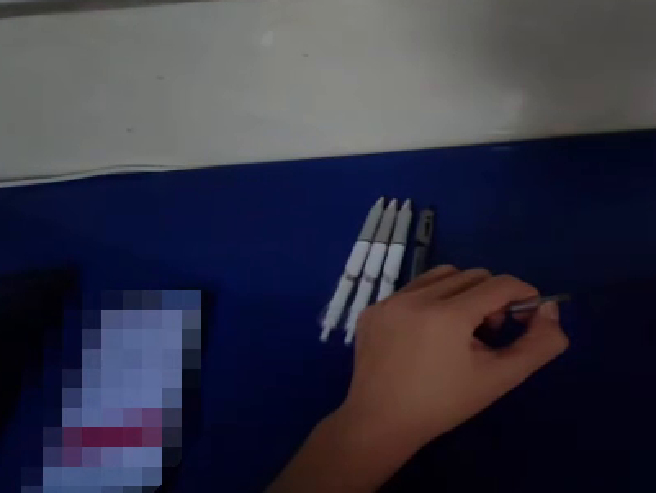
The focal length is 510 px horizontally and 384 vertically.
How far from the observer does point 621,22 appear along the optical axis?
272mm

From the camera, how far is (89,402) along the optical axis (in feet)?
1.498

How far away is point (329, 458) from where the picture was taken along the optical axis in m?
0.270

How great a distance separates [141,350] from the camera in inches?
17.61

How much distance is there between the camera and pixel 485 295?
0.257 metres

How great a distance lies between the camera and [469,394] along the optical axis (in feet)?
0.821

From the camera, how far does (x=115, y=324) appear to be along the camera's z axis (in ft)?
1.460

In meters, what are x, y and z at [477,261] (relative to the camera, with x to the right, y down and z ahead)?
(0.099, 0.017, 0.354)

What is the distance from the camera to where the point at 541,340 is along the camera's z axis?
24.3cm

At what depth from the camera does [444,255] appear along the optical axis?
0.373 meters

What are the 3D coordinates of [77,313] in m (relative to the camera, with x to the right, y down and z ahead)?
(-0.149, 0.054, 0.446)

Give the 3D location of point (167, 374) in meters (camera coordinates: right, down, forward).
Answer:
(-0.097, 0.114, 0.451)
